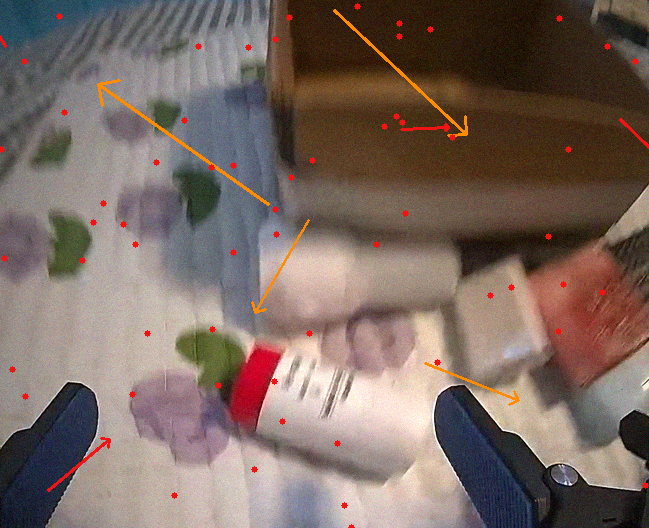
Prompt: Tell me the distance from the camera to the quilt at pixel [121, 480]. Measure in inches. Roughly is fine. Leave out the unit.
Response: 5

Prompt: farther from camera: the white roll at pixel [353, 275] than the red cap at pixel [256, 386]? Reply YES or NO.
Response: YES

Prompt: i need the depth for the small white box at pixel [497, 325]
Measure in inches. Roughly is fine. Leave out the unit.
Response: 7

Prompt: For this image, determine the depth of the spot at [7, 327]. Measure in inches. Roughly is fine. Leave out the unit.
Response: 5

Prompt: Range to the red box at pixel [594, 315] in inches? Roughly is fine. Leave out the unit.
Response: 7

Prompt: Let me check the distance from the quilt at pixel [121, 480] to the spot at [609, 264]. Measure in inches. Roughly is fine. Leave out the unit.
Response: 10

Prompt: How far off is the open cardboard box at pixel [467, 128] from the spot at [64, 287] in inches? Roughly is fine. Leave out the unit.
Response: 7

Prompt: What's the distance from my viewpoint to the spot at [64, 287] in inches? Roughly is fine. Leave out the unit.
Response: 6

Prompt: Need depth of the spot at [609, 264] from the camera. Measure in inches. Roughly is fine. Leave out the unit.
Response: 8

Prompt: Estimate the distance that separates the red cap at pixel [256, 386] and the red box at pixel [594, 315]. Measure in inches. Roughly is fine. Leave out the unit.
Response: 7

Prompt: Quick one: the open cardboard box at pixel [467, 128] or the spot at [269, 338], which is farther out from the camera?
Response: spot at [269, 338]

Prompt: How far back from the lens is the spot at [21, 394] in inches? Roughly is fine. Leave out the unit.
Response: 4

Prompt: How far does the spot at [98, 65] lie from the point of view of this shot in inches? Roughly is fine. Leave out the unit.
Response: 13

